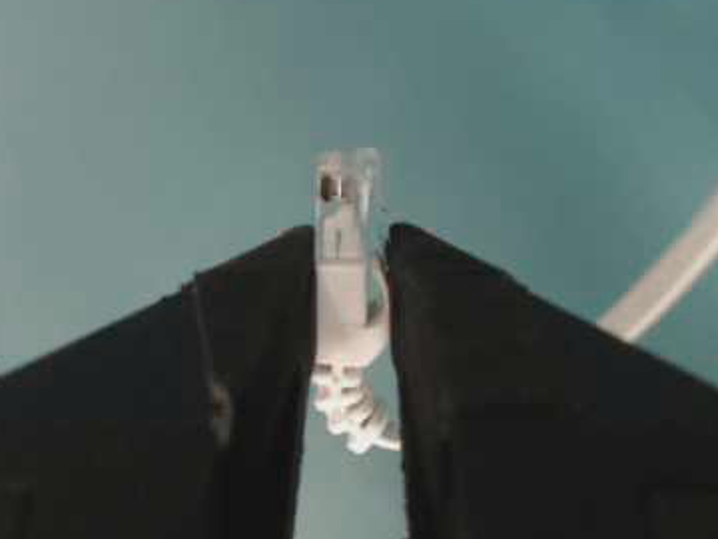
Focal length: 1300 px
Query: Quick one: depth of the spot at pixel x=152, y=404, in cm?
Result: approximately 8.8 centimetres
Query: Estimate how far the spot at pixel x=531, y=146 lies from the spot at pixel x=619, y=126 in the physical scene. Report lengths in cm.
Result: approximately 1.7 centimetres
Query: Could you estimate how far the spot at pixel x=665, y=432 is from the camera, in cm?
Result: approximately 8.5 centimetres
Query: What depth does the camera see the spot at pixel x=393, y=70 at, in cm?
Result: approximately 24.3 centimetres
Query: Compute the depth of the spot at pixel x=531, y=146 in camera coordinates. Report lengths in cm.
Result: approximately 24.2 centimetres
